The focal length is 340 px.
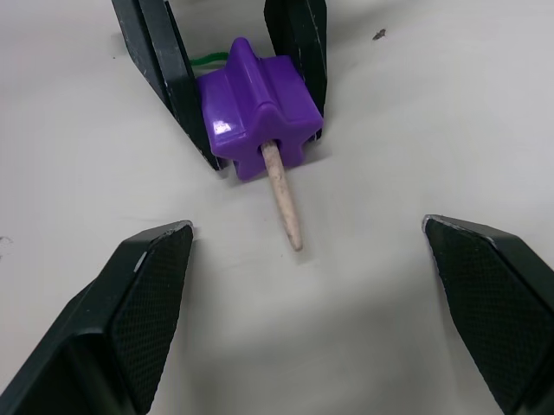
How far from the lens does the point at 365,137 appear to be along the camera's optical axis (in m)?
0.12

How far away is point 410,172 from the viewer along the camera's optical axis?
0.360ft

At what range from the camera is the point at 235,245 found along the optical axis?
0.10 metres

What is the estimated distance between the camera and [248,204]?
0.356 ft

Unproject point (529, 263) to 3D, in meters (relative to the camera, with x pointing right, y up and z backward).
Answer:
(0.049, -0.011, -0.066)

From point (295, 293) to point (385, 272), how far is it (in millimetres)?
27

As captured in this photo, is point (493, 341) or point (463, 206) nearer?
point (493, 341)

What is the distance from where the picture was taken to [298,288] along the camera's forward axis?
98mm

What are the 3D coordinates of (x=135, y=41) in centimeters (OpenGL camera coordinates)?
(-4.0, 4.6, -9.5)

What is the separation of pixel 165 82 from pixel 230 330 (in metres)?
0.07

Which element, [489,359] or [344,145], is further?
[344,145]

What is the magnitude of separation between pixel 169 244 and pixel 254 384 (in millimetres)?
43

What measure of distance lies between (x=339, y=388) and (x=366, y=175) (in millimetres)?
63

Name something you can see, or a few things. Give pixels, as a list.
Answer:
- lace (284, 197)

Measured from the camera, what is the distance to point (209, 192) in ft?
0.36

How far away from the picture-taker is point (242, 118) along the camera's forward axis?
3.67 inches

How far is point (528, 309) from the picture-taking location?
6.2cm

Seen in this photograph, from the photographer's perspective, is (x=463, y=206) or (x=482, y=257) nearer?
(x=482, y=257)
